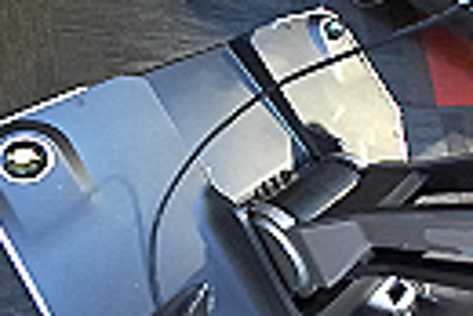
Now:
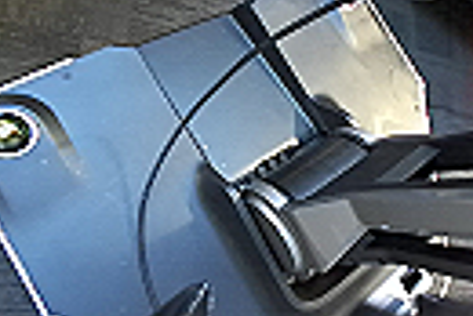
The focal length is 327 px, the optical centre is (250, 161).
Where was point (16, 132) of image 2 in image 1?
[34, 158]
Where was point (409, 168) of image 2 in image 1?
[404, 193]
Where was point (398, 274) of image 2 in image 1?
[387, 284]
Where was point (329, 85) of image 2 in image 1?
[320, 112]
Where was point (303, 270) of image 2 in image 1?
[307, 286]
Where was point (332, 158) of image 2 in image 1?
[331, 181]
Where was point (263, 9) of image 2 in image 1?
[260, 41]
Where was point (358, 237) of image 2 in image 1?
[361, 255]
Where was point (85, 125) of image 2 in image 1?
[98, 150]
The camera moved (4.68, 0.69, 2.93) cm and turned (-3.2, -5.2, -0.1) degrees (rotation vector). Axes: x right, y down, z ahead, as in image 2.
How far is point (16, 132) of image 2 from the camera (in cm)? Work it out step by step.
In image 1: (34, 158)
Lens distortion: small
Corrected for the turn = (34, 158) rotated by (3.2, 5.2, 0.1) degrees = (74, 140)
Shift in x = 74 - 16 = 58 px
Pixels from centre = 74 - 250 = -176 px
Depth = (focal length * move right - pixels from centre * move ahead) / shift = (327 * 4.68 - (-176) * 2.93) / 58 = (1530.36 - (-515.68)) / 58 = 2046.04 / 58 = 35.3 cm
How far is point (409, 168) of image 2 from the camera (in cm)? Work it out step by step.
In image 1: (404, 193)
Lens distortion: small
Corrected for the turn = (404, 193) rotated by (3.2, 5.2, 0.1) degrees = (441, 176)
Shift in x = 441 - 409 = 32 px
Pixels from centre = 441 - 250 = 191 px
Depth = (focal length * move right - pixels from centre * move ahead) / shift = (327 * 4.68 - 191 * 2.93) / 32 = (1530.36 - 559.63) / 32 = 970.73 / 32 = 30.3 cm
